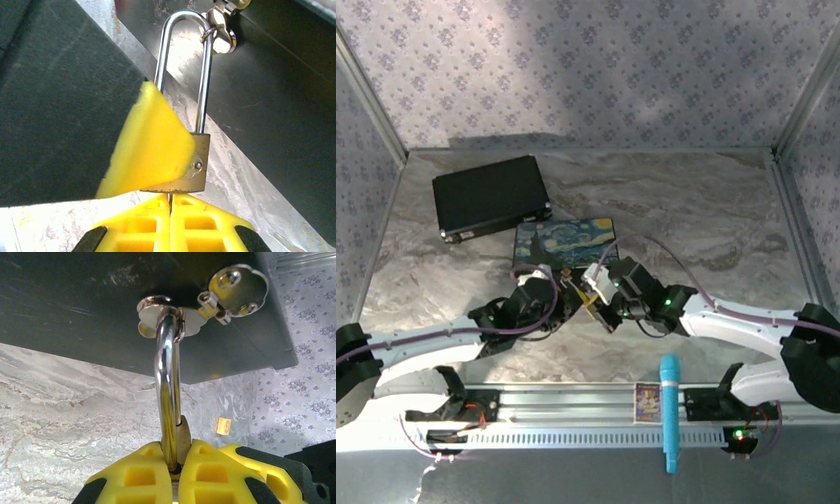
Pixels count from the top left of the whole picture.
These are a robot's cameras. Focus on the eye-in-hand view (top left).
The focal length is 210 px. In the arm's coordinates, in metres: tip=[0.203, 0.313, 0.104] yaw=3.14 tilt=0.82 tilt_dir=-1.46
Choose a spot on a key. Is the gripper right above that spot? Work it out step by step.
Key: pixel (169, 198)
Where the gripper would land: (183, 204)
Offset right in the picture ≈ 0.001 m
Offset up in the picture ≈ 0.002 m
Picture right, in the arm's axes = (cos(yaw), sin(yaw)) = (cos(3.14), sin(3.14)) = (-1.000, 0.002)
Picture up, in the arm's axes = (-sin(yaw), cos(yaw)) = (-0.002, -1.000)
Move = offset right × picture right + offset up × picture up = 0.001 × (-1.000, 0.002) + 0.002 × (-0.002, -1.000) = (-0.001, -0.002) m
New position = tip + move = (0.203, 0.313) + (-0.001, -0.002) = (0.202, 0.311) m
Distance to move = √((-0.001)² + (-0.002)²) = 0.002 m
Lined up (within 0.02 m)? 0.002 < 0.02, so yes
